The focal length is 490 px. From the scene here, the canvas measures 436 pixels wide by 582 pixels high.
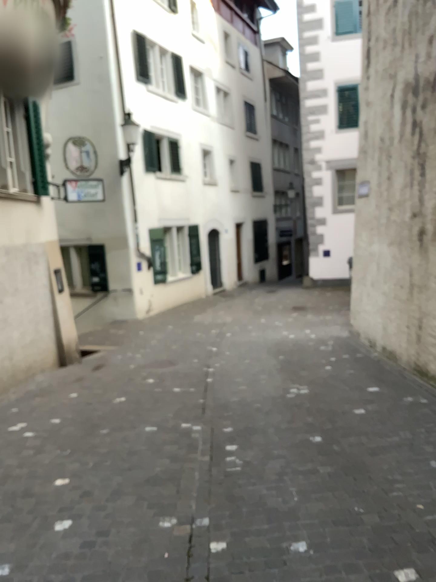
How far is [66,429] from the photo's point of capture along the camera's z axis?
4.59m

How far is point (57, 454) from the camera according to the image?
395cm

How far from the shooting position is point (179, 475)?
11.4 feet

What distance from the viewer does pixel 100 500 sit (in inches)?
122

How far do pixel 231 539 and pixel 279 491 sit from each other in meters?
0.60

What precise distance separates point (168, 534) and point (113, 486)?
77cm

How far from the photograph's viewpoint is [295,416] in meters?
4.59

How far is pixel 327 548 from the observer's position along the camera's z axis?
2.41 m

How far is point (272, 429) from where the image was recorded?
14.0 ft

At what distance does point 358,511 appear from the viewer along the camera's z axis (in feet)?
8.98

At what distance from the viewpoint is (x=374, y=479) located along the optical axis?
3131 millimetres

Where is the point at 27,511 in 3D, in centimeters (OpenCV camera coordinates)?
(-116, 139, 299)

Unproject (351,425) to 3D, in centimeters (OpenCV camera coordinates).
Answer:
(116, 121, 421)

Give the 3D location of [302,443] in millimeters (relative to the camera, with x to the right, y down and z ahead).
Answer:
(676, 1261, 3891)
